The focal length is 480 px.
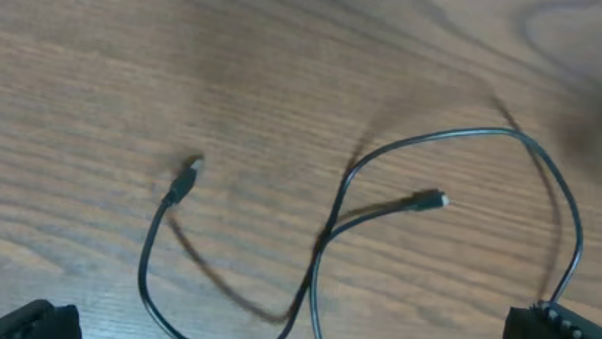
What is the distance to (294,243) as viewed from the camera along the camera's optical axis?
1.082 ft

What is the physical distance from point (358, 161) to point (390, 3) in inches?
4.91

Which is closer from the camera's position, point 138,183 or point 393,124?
point 138,183

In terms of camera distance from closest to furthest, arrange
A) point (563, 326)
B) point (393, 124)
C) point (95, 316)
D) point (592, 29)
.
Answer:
point (563, 326), point (95, 316), point (393, 124), point (592, 29)

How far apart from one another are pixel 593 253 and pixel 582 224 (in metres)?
0.025

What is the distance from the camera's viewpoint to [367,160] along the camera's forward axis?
0.347 meters

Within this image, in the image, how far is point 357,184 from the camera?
343mm

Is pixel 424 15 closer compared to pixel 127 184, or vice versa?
pixel 127 184

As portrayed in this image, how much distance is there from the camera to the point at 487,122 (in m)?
0.372

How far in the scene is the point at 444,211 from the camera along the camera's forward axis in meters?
0.357

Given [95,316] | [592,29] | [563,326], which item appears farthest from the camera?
[592,29]

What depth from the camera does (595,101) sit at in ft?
1.300

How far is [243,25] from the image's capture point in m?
0.334

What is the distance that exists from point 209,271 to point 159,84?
130 millimetres

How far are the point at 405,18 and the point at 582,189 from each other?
20.0 centimetres

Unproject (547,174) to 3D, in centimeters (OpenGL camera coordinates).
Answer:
(19.6, -0.4, -38.0)

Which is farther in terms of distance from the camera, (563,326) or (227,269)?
(227,269)

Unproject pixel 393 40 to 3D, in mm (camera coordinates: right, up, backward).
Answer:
(70, 98, -359)

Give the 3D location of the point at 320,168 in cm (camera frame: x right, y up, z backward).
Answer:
(1.4, 0.1, -33.8)

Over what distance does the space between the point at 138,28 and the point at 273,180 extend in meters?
0.138

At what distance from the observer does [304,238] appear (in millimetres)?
332

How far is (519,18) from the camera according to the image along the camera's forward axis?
38.6 cm

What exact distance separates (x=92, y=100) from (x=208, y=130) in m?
0.077
